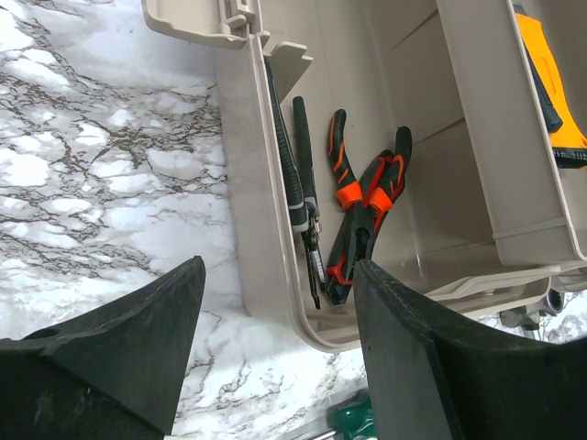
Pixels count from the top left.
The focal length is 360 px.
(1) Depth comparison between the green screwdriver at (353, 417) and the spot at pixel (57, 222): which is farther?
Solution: the green screwdriver at (353, 417)
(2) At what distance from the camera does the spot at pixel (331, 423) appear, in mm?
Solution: around 268 mm
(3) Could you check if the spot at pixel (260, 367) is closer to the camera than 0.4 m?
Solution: yes
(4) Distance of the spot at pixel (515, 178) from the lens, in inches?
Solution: around 8.2 in
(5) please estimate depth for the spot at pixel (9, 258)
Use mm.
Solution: around 205 mm
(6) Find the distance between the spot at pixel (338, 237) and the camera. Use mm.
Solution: around 303 mm
